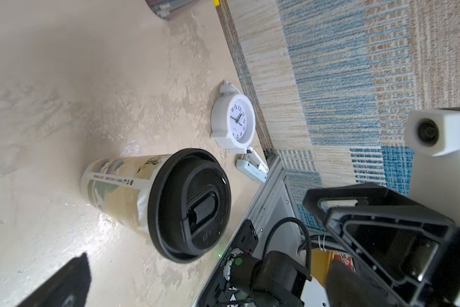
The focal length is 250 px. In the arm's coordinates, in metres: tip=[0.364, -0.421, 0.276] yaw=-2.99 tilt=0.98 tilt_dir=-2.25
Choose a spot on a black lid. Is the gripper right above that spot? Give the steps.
Black lid: pixel (189, 196)
Going straight down, the gripper lands at: (31, 204)
Gap right in the picture ≈ 0.062 m
Gap up in the picture ≈ 0.016 m
Picture right, in the arm's axes = (cos(yaw), sin(yaw)) = (cos(-2.99), sin(-2.99)) = (-0.989, -0.151)
Picture up, in the arm's axes = (-sin(yaw), cos(yaw)) = (0.151, -0.989)
Move = gap right * picture right + gap up * picture up = 0.062 * (-0.989, -0.151) + 0.016 * (0.151, -0.989) = (-0.059, -0.025) m
Target = tip + move = (0.364, -0.421) + (-0.059, -0.025) = (0.305, -0.446) m
Length of the move = sqrt((-0.059)^2 + (-0.025)^2) = 0.064 m
Lined up (within 0.02 m)? 0.064 >= 0.02, so no
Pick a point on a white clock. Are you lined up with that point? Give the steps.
White clock: pixel (233, 111)
Going straight down, the gripper lands at: (31, 204)
Gap right in the picture ≈ 0.324 m
Gap up in the picture ≈ 0.138 m
Picture right, in the arm's axes = (cos(yaw), sin(yaw)) = (cos(-2.99), sin(-2.99)) = (-0.989, -0.151)
Picture up, in the arm's axes = (-sin(yaw), cos(yaw)) = (0.151, -0.989)
Move = gap right * picture right + gap up * picture up = 0.324 * (-0.989, -0.151) + 0.138 * (0.151, -0.989) = (-0.300, -0.185) m
Target = tip + move = (0.364, -0.421) + (-0.300, -0.185) = (0.064, -0.606) m
Length of the move = sqrt((-0.300)^2 + (-0.185)^2) = 0.352 m
Lined up (within 0.02 m)? 0.352 >= 0.02, so no
